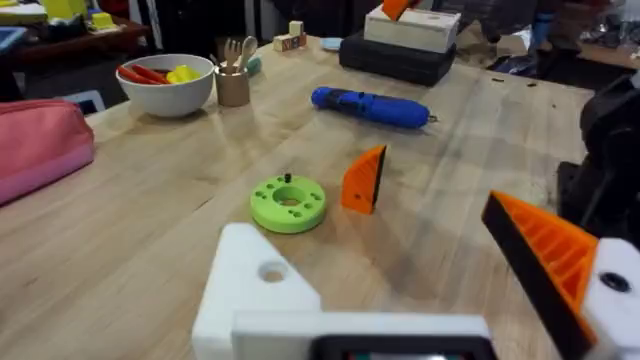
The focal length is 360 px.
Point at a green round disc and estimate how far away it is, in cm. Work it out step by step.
Position in the image: (287, 203)
Opposite edges: (250, 205), (325, 205)
Apparent size = 325 - 250 = 75 px
Real size ~ 8.5 cm
Distance = focal length * real size / apparent size = 360 * 8.5 / 75 = 40.8 cm
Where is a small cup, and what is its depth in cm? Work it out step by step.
Position in the image: (232, 83)
Opposite edges: (231, 74), (234, 106)
Apparent size = sqrt((234 - 231)**2 + (106 - 74)**2) = 32 px
Real size ~ 5.6 cm
Distance = focal length * real size / apparent size = 360 * 5.6 / 32 = 63.0 cm
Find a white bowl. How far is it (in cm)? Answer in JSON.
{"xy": [167, 100], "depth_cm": 56.2}
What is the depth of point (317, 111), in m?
0.66
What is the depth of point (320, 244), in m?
0.39
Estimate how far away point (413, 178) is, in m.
0.50
